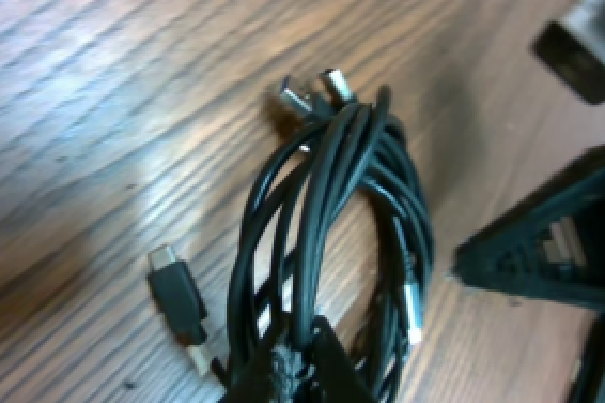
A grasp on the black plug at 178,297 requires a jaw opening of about 0.5 inches.
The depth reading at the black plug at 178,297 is 4.8 inches.
